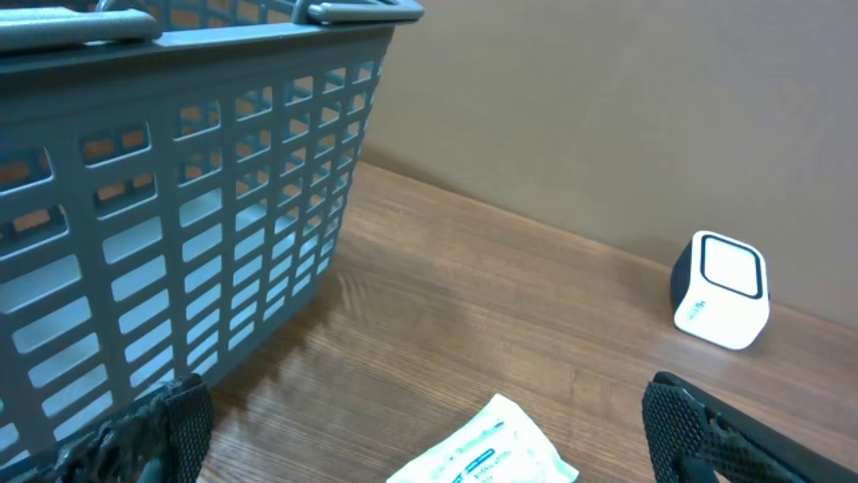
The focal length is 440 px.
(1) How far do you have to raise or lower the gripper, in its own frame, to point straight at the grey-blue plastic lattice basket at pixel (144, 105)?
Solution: 48 mm up
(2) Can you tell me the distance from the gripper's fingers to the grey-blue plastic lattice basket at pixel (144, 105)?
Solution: ~149 mm
